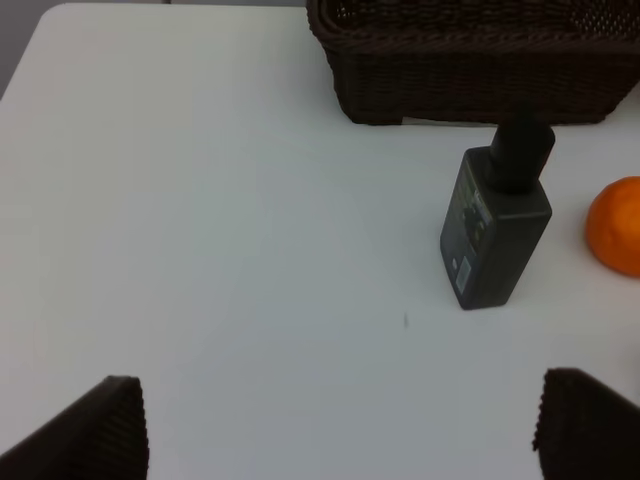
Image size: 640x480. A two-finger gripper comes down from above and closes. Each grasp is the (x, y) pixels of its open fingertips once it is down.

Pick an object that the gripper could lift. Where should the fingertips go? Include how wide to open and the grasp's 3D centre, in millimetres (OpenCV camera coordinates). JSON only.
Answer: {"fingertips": [[458, 154], [562, 197]], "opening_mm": 64, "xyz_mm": [112, -36, 361]}

